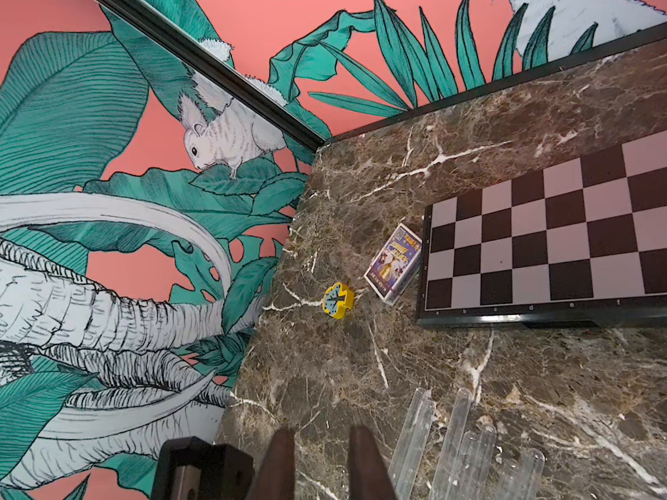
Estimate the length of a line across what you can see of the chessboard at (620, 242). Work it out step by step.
Real span ≈ 14.4 cm
Edge pixels: (618, 144), (622, 322)
Span in the image = √((622 − 618)² + (322 − 144)²) = 178 px
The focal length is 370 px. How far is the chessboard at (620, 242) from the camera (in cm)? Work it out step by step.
Distance = focal length × real span / span in the image = 370 × 14.4 / 178 = 29.9 cm
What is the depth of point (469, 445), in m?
0.349
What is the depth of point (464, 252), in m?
0.407
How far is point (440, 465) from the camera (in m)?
0.364
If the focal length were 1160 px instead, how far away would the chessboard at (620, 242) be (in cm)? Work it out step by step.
Distance = focal length × real span / span in the image = 1160 × 14.4 / 178 = 93.8 cm
